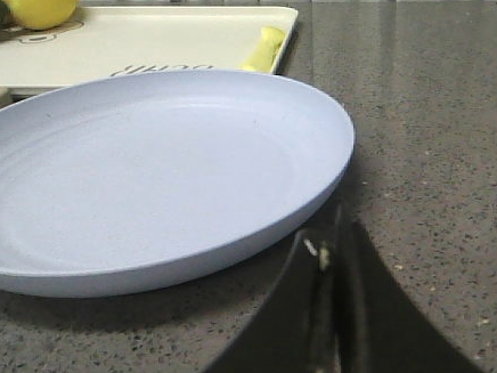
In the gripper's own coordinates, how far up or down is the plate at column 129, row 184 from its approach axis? 76 mm down
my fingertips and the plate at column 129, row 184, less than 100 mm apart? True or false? false
